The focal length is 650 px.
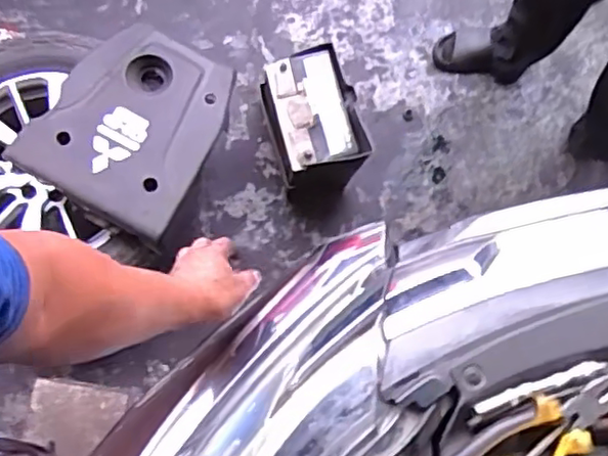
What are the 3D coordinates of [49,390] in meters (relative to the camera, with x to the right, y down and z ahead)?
(-0.531, 0.339, 1.308)

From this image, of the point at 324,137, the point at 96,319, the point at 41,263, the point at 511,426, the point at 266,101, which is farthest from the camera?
the point at 266,101

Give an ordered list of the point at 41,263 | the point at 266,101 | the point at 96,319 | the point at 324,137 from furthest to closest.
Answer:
the point at 266,101, the point at 324,137, the point at 96,319, the point at 41,263

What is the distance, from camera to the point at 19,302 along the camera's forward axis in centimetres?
36.5

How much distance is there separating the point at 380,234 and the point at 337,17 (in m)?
1.263

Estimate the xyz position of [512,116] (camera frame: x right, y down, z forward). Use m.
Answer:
(0.592, -0.321, 1.959)

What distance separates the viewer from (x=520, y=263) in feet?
2.311

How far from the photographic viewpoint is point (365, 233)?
912mm

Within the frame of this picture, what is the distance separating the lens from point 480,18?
2066mm

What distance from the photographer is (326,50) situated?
1738 millimetres

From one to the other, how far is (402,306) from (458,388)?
0.093 metres

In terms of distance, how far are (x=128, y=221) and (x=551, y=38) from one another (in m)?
1.173

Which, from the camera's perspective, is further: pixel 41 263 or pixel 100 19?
pixel 100 19

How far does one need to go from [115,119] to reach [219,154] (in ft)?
1.470

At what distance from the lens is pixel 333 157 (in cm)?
162.8

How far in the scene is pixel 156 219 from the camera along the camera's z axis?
1.446 metres

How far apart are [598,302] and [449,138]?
1.308m

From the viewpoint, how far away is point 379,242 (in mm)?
885

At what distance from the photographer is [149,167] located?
4.724ft

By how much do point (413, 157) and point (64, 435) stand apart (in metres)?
1.178

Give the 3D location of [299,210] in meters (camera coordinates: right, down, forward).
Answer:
(-0.015, -0.048, 1.786)

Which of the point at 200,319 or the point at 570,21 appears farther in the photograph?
the point at 570,21

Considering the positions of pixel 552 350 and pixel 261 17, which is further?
pixel 261 17
